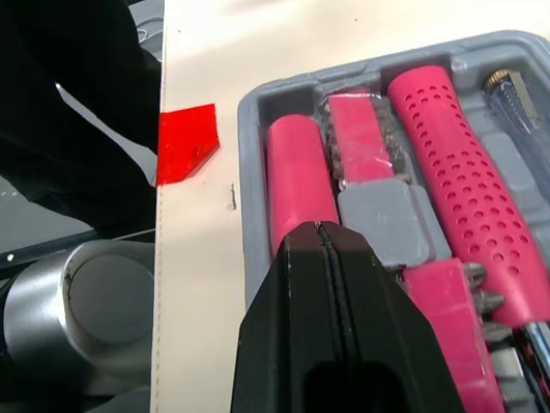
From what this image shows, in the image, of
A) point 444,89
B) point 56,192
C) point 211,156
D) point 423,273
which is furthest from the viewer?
point 56,192

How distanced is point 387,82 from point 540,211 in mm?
72

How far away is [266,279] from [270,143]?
8.1cm

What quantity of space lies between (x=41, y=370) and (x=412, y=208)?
8.50 inches

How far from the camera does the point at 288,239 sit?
0.085 m

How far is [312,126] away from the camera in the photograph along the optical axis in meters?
0.147

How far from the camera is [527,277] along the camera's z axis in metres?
0.100

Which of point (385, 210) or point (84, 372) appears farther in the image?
point (84, 372)

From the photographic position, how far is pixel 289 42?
20.4cm

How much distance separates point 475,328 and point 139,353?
0.200 metres

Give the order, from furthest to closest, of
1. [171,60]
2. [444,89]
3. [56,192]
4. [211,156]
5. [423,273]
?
[56,192], [171,60], [211,156], [444,89], [423,273]

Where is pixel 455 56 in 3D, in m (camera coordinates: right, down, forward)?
(0.067, -0.056, 0.147)

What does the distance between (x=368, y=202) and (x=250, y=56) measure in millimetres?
120

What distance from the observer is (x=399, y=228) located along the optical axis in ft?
0.372

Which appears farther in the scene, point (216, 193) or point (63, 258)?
point (63, 258)

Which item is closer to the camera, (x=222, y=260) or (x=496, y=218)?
(x=496, y=218)

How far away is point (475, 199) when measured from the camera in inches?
4.57

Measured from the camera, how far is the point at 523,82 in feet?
0.464

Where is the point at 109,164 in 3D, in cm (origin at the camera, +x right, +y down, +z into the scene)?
(-29.8, -7.6, 73.0)

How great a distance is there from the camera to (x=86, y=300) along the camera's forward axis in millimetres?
230

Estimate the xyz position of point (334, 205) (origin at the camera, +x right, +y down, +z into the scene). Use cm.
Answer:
(1.9, 0.0, 12.9)

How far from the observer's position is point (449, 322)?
9.7cm

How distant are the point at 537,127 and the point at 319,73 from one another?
0.079 m
